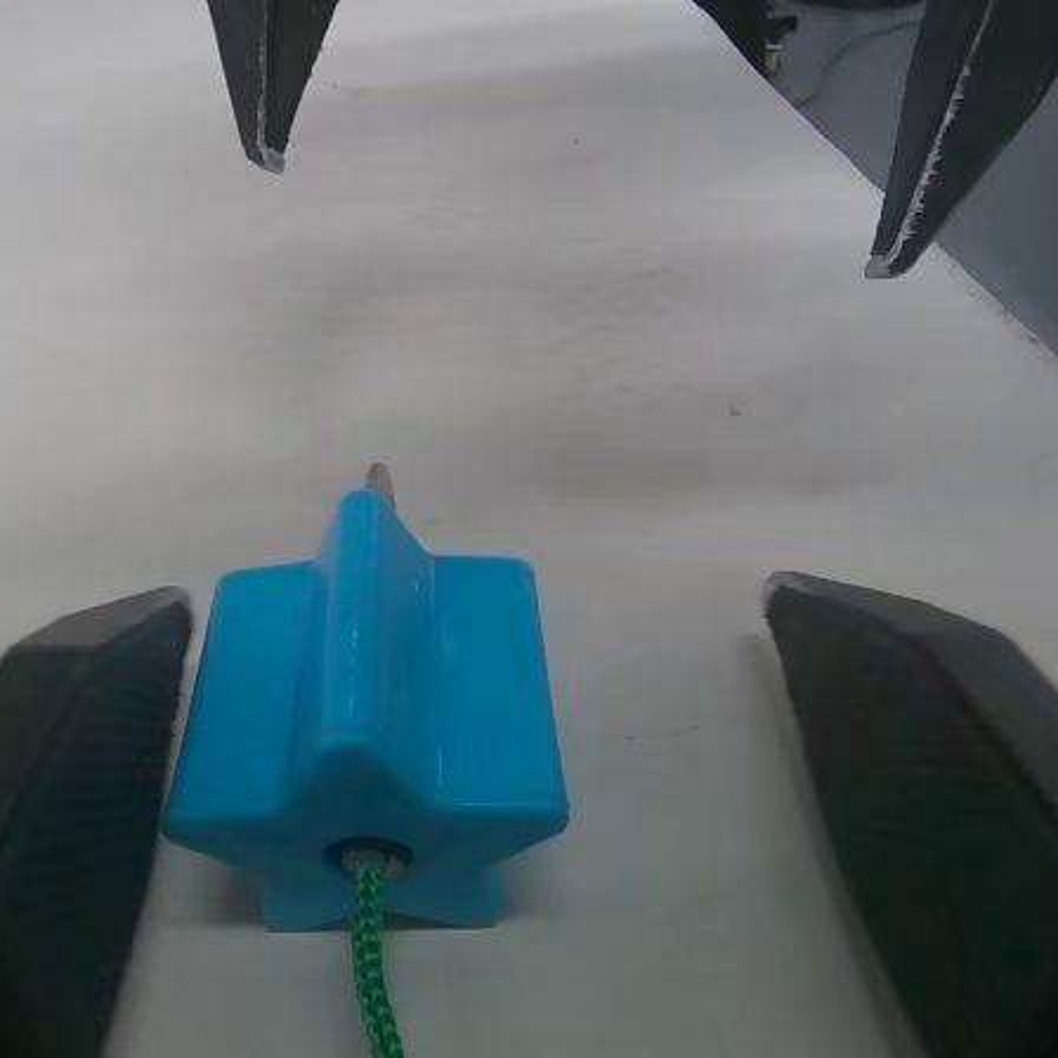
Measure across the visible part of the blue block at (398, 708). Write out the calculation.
Physical size ≈ 3.2 cm
Opposite edges: (189, 714), (548, 705)
Apparent size = √((548 - 189)² + (714 - 705)²) = 359 px
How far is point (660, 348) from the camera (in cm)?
15.3
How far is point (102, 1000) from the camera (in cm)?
7.5
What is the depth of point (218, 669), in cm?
8.6
